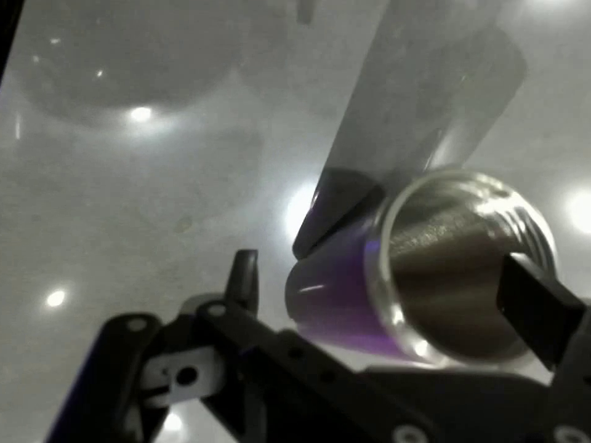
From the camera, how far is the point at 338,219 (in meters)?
0.32

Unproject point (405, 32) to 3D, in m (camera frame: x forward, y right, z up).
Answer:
(0.268, 0.065, 0.112)

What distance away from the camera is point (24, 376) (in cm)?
42.1

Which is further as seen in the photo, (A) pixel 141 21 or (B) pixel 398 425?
(A) pixel 141 21

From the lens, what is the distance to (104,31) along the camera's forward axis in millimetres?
285

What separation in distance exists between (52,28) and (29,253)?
17.5 centimetres

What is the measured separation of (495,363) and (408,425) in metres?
0.10

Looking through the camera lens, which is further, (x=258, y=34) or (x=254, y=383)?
(x=258, y=34)

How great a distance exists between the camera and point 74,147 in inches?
12.57

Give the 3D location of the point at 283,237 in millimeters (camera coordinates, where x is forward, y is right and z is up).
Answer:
(335, -9, -12)

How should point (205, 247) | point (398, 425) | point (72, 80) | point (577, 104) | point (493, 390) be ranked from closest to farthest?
point (398, 425), point (493, 390), point (577, 104), point (72, 80), point (205, 247)

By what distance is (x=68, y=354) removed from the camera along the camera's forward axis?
405 mm

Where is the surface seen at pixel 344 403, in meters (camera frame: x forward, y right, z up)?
(0.076, 0.008, -0.031)

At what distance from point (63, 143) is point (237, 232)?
13.7 centimetres

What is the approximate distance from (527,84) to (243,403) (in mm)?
262

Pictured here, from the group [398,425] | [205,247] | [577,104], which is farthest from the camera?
[205,247]

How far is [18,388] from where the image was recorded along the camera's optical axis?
42.8cm

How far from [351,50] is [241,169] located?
4.20 inches

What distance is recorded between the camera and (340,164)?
1.007ft

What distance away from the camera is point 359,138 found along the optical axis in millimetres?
298

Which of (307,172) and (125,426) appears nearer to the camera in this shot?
(125,426)

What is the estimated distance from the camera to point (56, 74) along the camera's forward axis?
29.9 centimetres

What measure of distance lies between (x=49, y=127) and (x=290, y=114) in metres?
0.17
